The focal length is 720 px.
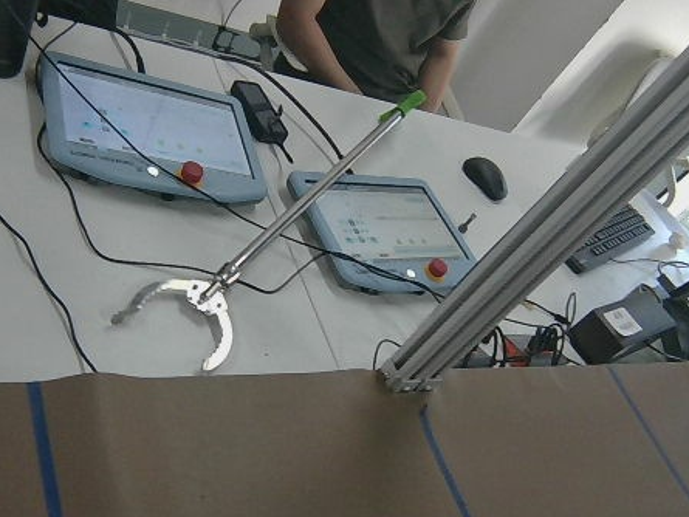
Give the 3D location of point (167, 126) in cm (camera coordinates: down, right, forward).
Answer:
(-18.4, -24.6, 100.8)

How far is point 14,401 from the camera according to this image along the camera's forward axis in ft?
1.810

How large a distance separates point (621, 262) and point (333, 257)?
0.818 metres

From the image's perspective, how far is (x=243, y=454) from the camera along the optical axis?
24.76 inches

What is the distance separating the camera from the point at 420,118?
1.510m

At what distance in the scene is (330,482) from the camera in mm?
659

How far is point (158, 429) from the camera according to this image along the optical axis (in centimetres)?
60.1

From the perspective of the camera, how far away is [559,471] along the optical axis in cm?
83.7

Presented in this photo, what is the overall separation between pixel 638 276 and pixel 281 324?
37.67 inches

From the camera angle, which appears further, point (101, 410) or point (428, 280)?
point (428, 280)

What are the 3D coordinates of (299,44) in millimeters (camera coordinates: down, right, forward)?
(-484, -102, 1656)

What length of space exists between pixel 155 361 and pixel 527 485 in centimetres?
43.2

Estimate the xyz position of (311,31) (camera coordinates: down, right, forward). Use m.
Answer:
(-0.511, -0.074, 1.655)

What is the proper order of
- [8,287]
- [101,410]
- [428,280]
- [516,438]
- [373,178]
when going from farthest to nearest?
[373,178]
[428,280]
[516,438]
[8,287]
[101,410]

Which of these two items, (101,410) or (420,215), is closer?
(101,410)

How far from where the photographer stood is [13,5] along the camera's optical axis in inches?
34.73

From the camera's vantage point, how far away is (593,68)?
252.0 centimetres

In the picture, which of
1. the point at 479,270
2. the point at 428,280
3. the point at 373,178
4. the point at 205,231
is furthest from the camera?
the point at 373,178

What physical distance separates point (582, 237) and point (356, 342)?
0.386m

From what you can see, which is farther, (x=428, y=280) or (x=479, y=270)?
(x=428, y=280)

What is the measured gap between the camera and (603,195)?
602 mm

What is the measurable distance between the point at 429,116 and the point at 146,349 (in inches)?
37.10

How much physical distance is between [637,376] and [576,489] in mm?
302
